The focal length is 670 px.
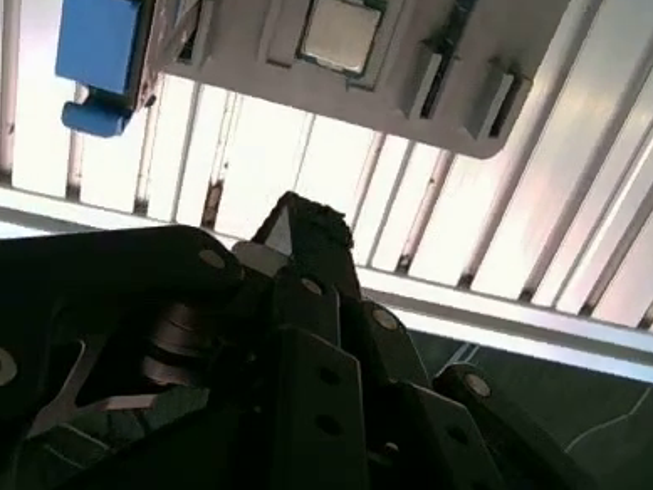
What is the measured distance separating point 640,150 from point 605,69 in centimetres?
5.2

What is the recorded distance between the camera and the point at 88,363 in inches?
3.88

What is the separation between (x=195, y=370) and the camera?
0.11 metres

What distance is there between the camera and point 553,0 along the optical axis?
332 millimetres

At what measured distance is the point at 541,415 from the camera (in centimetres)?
160.9

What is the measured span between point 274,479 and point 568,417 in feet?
5.56

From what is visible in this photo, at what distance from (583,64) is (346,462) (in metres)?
0.32

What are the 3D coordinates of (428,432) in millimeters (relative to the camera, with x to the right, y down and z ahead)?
(15, 27, 98)

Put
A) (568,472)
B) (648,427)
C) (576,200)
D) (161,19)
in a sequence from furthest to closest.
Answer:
(648,427) > (576,200) > (161,19) > (568,472)

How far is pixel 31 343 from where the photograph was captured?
7.7 cm

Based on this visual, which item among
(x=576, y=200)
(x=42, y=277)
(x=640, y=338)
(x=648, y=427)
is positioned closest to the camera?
(x=42, y=277)

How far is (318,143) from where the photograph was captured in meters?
0.37

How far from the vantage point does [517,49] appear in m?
0.34

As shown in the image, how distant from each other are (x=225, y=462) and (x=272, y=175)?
0.998ft

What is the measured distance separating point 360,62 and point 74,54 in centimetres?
17.2

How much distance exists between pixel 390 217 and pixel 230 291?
0.28m

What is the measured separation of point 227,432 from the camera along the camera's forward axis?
85 millimetres

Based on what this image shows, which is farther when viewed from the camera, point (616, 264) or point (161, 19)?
point (616, 264)

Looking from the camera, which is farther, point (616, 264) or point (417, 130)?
point (616, 264)

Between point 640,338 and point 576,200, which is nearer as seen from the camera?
point 576,200

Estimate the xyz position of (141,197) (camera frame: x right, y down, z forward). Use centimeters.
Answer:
(-10.9, -2.8, 38.5)

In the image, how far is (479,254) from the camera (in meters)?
0.41

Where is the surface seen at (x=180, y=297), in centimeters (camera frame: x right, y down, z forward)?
(-2.4, 0.9, 10.6)
